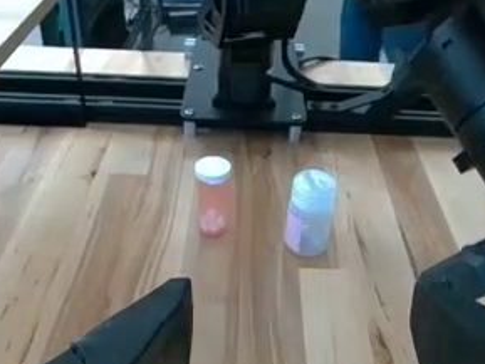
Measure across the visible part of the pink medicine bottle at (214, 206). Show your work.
Real span ≈ 6.4 cm
Endpoints: (213, 156), (216, 235)
Apparent span = sqrt((216 - 213)^2 + (235 - 156)^2) = 79 px
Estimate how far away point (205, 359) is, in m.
0.341
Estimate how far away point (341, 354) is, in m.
0.351
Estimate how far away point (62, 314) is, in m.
0.362
